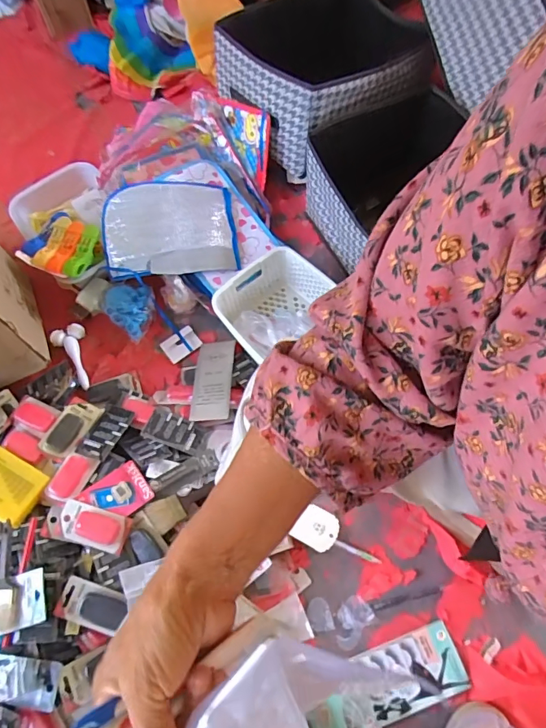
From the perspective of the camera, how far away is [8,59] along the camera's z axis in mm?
1219

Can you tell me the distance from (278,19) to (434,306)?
1.039 m

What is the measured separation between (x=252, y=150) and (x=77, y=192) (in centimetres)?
40.6

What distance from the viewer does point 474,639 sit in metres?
0.676

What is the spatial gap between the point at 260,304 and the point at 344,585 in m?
0.545

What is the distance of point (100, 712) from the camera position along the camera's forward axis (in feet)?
0.763

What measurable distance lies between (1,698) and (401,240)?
0.766 m

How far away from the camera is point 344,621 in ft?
2.276

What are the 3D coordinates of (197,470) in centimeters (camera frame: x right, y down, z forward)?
(-12.7, 18.0, 74.6)

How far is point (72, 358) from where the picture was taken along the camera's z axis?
0.874 meters

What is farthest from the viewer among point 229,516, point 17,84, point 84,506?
point 17,84

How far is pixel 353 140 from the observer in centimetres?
87.6

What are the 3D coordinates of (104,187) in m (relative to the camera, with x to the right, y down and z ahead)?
(-0.358, -0.372, 0.957)

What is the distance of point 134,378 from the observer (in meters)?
0.864

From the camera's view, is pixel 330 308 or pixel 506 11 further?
pixel 506 11

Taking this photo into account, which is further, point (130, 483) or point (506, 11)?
point (506, 11)

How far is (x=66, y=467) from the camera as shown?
0.717 m

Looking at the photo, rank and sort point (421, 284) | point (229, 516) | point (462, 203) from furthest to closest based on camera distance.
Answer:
point (229, 516)
point (421, 284)
point (462, 203)

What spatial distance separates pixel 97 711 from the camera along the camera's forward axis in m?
0.232

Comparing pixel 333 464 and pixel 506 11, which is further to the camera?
pixel 506 11

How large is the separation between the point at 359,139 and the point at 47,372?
0.750 m

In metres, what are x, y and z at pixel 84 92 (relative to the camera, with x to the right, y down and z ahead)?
(-0.499, -0.716, 1.202)

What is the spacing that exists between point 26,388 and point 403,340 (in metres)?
0.816
